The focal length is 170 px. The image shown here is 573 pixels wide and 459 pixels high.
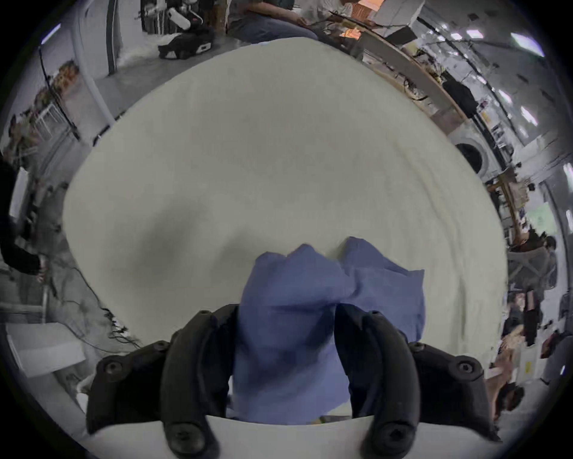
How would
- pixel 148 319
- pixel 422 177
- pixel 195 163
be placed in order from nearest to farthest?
pixel 148 319, pixel 195 163, pixel 422 177

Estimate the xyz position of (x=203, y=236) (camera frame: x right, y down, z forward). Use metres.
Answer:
(-0.087, 0.007, 0.165)

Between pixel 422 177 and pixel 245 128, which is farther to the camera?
pixel 422 177

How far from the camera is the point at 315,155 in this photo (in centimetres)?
22.3

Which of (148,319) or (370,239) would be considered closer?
(148,319)

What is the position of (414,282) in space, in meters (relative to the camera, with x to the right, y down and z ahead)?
(0.197, 0.082, 0.209)

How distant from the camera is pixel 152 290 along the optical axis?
0.14 meters

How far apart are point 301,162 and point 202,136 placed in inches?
5.54

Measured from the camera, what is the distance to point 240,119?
21.3 centimetres

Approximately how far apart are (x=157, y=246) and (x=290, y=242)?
5.81 inches

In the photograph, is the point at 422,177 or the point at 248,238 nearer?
the point at 248,238

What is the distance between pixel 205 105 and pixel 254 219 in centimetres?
21.3

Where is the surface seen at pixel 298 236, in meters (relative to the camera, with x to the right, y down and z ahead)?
(0.013, 0.007, 0.188)

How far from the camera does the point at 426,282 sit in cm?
22.0

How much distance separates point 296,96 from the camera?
25.6cm

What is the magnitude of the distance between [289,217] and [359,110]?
307 mm

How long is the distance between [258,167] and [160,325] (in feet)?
0.70

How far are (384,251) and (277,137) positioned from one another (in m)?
0.22

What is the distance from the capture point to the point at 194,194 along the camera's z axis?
173mm

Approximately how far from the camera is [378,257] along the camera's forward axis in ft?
0.66

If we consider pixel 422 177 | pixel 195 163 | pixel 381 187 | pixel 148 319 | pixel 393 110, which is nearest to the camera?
pixel 148 319

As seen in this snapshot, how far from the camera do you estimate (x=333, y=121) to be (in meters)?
0.26

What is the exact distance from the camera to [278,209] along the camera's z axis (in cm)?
19.0
